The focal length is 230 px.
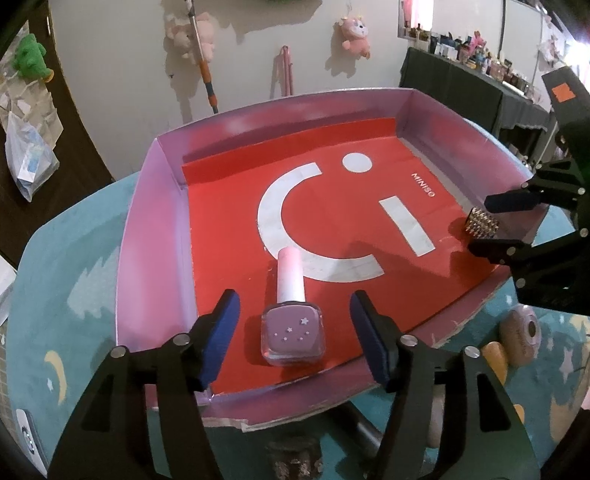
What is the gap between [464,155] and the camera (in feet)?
0.639

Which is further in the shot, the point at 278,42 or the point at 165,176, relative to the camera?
the point at 278,42

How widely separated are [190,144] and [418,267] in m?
0.232

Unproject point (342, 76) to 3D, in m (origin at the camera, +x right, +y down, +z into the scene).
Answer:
(0.258, -0.882, 0.997)

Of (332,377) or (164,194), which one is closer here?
(332,377)

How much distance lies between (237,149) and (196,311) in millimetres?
154

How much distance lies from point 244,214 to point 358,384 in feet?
0.519

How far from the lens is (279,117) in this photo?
209 millimetres

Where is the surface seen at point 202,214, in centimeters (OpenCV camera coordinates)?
(-8.6, -2.3, 19.8)

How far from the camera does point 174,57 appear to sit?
2.167 ft

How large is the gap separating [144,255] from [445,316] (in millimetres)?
193

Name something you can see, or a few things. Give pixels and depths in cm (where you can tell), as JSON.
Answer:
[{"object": "pink-walled box", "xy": [154, 229], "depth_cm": 14.2}, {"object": "purple nail polish bottle", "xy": [292, 326], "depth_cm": 11.7}, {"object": "round pink compact", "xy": [521, 335]}]

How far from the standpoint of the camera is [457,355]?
2.50 inches

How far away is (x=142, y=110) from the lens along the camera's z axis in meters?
0.790

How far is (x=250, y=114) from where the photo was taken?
0.648 ft

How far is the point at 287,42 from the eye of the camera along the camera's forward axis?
2.545 ft

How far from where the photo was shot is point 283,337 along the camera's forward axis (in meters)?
0.113

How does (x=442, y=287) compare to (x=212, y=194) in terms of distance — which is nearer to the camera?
(x=442, y=287)
